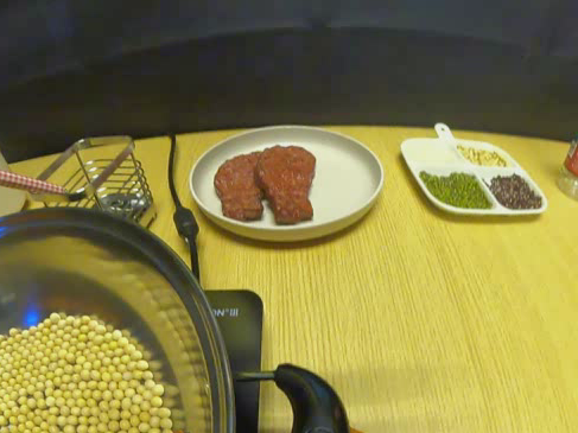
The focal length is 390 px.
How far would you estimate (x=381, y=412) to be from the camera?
220 millimetres

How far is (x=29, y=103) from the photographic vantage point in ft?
1.56

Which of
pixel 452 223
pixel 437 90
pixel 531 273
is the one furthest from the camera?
pixel 437 90

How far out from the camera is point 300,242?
36.1 cm

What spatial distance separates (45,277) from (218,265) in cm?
16.0

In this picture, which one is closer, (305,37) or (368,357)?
(368,357)

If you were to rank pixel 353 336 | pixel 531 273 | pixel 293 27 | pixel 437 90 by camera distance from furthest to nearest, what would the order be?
pixel 437 90
pixel 293 27
pixel 531 273
pixel 353 336

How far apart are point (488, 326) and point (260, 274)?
203 millimetres

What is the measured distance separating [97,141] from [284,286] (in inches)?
9.62

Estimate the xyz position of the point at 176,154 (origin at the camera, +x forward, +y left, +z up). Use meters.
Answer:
(0.505, 0.152, 0.101)

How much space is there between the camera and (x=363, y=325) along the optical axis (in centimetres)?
28.1

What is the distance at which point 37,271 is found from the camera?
21.4 centimetres

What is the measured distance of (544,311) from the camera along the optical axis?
0.904 feet

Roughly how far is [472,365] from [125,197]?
0.37 meters

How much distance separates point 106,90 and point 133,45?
9.0 centimetres

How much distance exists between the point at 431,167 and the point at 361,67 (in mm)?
185

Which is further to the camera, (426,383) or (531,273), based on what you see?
(531,273)

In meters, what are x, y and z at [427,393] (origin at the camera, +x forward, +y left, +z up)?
(0.228, -0.101, -0.135)

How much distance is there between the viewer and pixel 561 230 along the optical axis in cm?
35.9

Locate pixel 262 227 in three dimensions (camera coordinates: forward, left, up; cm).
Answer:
(33.4, 2.3, -1.0)

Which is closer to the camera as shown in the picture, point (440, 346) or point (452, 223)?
point (440, 346)

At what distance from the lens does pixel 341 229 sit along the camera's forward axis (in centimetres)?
37.3

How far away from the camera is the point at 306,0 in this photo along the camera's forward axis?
412 millimetres
